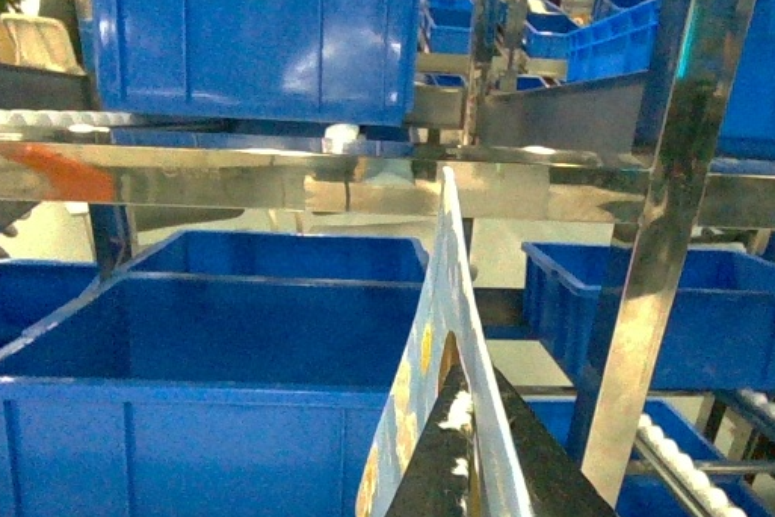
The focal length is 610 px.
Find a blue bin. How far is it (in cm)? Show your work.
Position in the image: (195, 12)
Edge pixels: (96, 21), (416, 37)
Span in the image = sqrt((416 - 96)**2 + (37 - 21)**2) = 320 px
True span ~ 31.9 cm
Depth = focal length * true span / span in the image = 610 * 31.9 / 320 = 60.8 cm
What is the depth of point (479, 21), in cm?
97.7
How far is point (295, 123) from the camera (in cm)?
65.9
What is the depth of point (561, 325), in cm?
100.2
